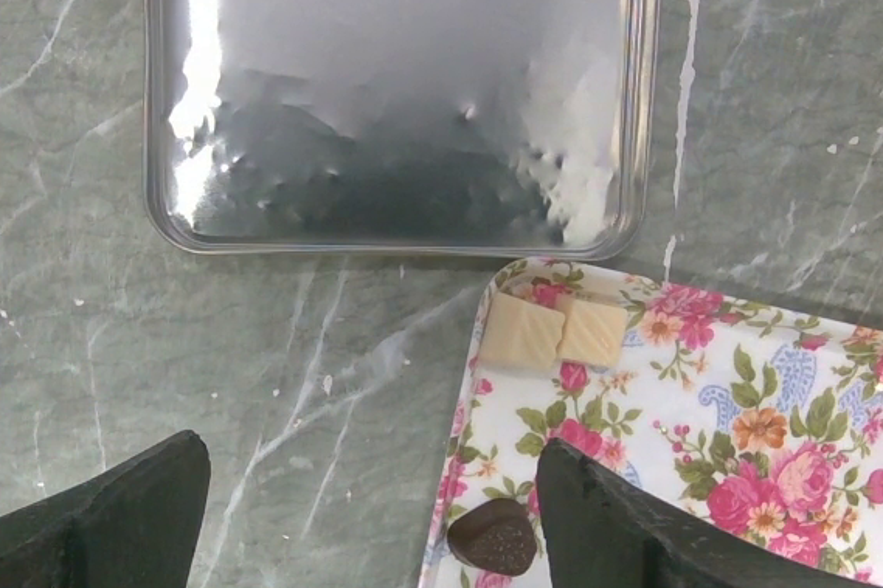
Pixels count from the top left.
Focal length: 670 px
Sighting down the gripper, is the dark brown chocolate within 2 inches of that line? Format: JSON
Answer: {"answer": false}
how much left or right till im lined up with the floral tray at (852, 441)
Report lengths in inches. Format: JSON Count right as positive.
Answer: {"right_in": 8.1}
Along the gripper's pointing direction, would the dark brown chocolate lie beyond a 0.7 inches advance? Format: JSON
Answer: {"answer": true}
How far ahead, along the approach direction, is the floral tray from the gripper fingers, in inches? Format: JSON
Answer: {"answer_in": 3.2}
